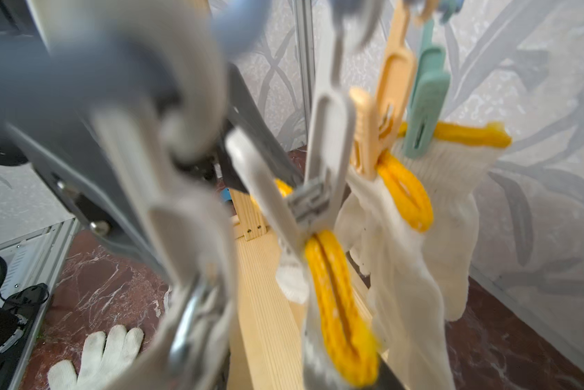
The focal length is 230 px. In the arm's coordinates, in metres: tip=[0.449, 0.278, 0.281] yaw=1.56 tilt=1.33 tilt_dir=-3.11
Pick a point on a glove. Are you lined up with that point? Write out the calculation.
Glove: at (73, 389)
Going straight down, the gripper lands: below the picture
Gap right in the picture: about -0.350 m
Gap up in the picture: about 0.054 m
Picture right, in the arm's axes = (cos(yaw), sin(yaw)) = (cos(1.56), sin(1.56)) = (0.011, 1.000)
Picture up, in the arm's axes = (-sin(yaw), cos(yaw)) = (-1.000, 0.011)
Move = gap right * picture right + gap up * picture up = -0.350 * (0.011, 1.000) + 0.054 * (-1.000, 0.011) = (-0.058, -0.349) m
New position = tip + move = (0.449, 0.278) + (-0.058, -0.349) = (0.391, -0.071) m
Length of the move = sqrt((-0.058)^2 + (-0.349)^2) = 0.354 m
Lined up (within 0.02 m)? 0.354 >= 0.02, so no
